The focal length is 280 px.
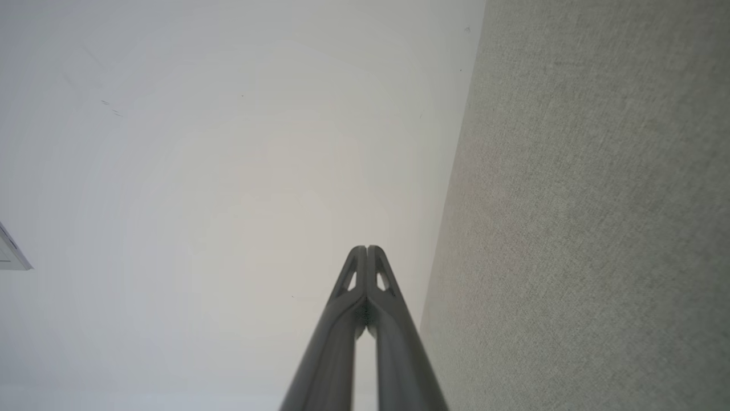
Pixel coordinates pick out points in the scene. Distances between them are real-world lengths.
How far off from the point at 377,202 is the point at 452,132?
0.732 ft

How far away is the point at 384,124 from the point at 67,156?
2.234 ft

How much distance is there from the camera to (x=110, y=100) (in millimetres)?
530

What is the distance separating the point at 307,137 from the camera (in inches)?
22.78

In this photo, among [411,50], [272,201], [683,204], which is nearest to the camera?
[683,204]

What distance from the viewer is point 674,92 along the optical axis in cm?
10.8

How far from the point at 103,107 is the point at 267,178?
34.0 cm

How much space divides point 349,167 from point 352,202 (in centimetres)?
8.7

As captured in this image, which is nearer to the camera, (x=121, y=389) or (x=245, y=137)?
(x=245, y=137)

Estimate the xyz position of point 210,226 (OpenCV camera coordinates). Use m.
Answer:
(-0.368, 0.049, 0.673)

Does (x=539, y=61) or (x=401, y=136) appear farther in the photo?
(x=401, y=136)

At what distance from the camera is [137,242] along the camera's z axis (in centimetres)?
69.5

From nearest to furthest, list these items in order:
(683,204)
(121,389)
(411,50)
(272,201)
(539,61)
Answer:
(683,204)
(539,61)
(411,50)
(272,201)
(121,389)

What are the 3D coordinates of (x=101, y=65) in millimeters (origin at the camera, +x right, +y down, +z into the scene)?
(-486, -260, 499)

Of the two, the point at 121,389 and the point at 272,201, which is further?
the point at 121,389

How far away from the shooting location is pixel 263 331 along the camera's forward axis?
87.5 cm

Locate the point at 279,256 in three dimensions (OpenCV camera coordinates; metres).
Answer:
(-0.214, 0.128, 0.718)

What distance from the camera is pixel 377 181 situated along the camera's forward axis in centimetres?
63.5

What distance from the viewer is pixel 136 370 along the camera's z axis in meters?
0.95

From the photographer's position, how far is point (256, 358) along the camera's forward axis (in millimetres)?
948

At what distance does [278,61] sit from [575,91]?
486 millimetres

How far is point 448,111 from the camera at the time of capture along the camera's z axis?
1.838ft

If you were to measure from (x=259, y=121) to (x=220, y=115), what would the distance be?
0.07 meters
